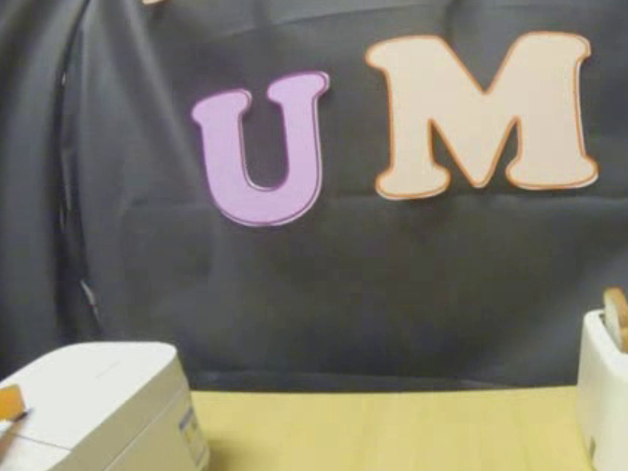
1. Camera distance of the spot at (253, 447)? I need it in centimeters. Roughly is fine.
around 58 centimeters
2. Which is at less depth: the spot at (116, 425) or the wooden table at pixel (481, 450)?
the spot at (116, 425)
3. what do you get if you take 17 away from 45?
45 minus 17 is 28.
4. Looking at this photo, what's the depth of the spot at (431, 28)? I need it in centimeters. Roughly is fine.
around 67 centimeters
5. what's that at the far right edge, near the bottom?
it looks like a white toaster with a slice of bread sticking out of the top.
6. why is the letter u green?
it isn't green, it's purple.
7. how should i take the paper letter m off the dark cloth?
peel it away slowly from the edges so the paper doesn't tear or crease.
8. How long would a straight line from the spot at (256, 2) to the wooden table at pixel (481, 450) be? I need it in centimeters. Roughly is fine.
around 88 centimeters
